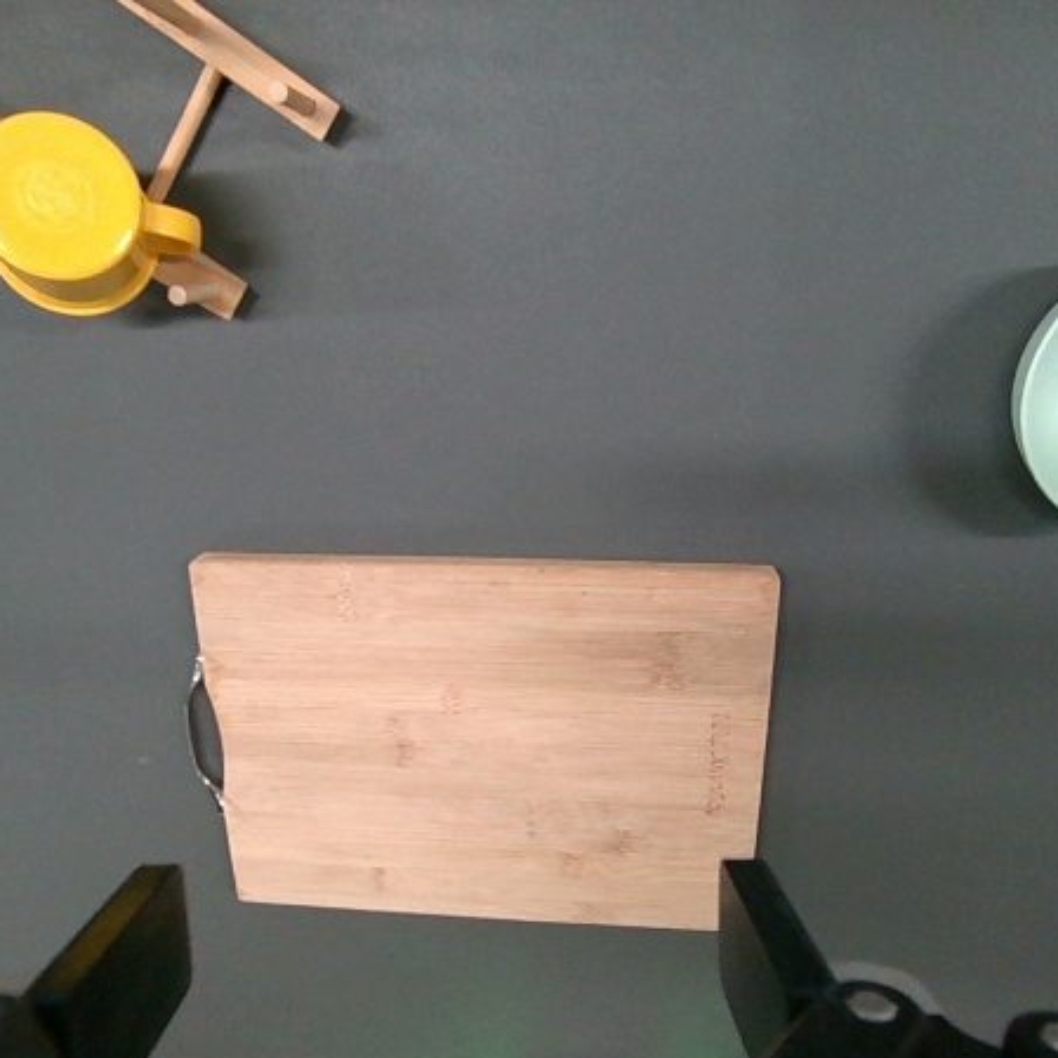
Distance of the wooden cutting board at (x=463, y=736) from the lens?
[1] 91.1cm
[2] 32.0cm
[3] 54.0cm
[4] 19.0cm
3
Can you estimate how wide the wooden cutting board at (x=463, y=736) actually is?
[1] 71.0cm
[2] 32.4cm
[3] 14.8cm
2
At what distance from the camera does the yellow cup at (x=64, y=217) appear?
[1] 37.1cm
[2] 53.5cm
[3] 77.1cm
1
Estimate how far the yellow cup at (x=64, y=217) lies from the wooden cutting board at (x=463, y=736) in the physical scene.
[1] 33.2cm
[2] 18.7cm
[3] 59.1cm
1
